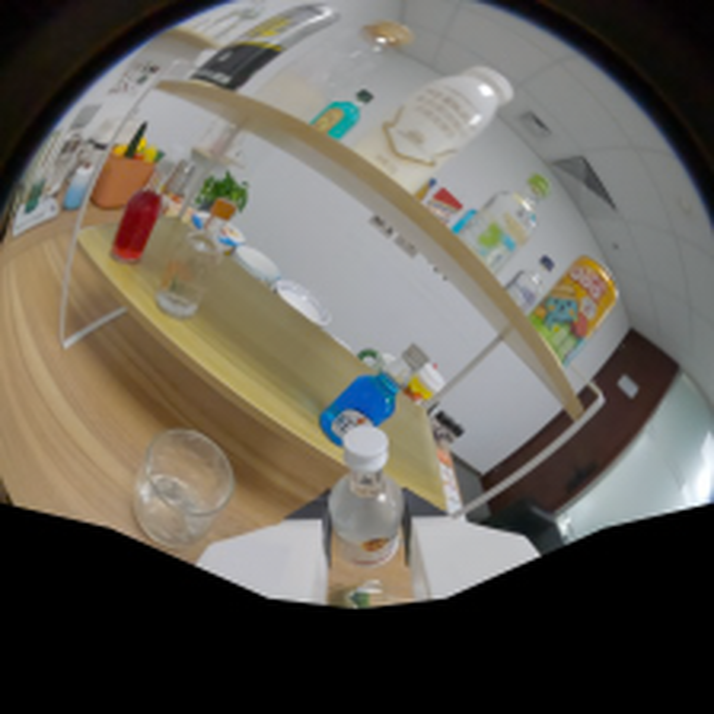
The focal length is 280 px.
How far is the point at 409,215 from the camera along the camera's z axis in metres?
0.13

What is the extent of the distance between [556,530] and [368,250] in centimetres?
252.9

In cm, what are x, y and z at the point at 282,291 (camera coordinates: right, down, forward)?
(-17.1, -15.4, 60.8)

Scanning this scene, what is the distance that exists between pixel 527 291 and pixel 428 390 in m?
0.45

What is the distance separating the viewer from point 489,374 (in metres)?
2.21

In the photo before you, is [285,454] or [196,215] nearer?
[285,454]

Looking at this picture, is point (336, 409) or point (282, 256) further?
point (282, 256)

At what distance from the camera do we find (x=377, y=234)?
179.0 cm

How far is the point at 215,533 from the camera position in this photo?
0.22 metres

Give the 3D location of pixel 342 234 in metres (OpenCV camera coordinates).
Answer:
(-0.101, -0.868, 1.801)

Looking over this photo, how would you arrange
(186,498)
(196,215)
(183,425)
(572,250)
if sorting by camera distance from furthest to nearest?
(572,250) > (196,215) > (183,425) > (186,498)

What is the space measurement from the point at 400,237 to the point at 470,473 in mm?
2453

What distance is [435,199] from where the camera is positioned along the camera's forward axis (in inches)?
65.14

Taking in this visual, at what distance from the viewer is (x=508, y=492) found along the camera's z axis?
7.594ft

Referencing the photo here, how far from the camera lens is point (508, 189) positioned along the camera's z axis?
155.2cm

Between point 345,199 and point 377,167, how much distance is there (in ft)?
6.13

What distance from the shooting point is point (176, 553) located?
0.558ft

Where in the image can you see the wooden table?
(65,384)
